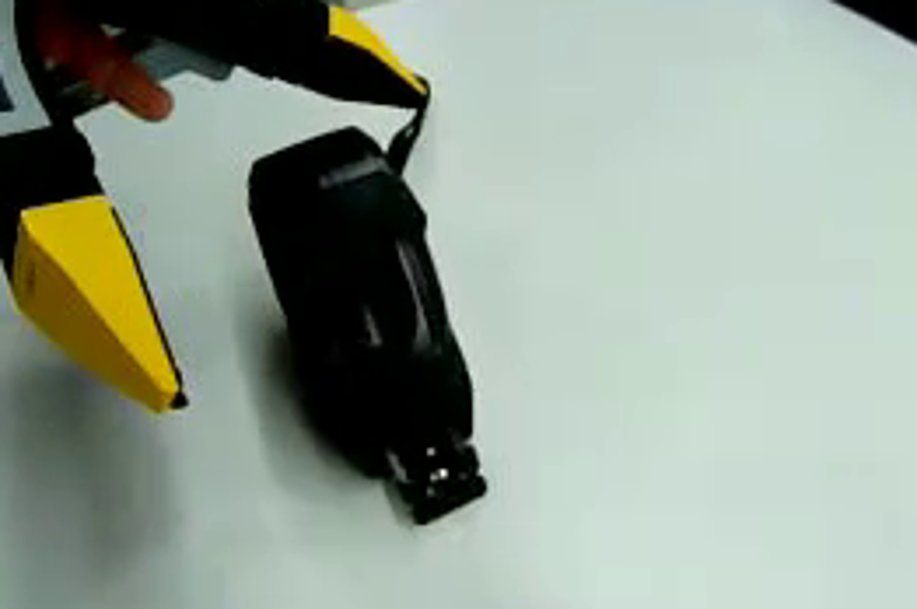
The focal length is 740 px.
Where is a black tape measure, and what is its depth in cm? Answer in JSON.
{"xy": [355, 299], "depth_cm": 20.2}
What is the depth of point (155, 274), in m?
0.307
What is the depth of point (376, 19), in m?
0.478
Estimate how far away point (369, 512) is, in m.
0.215
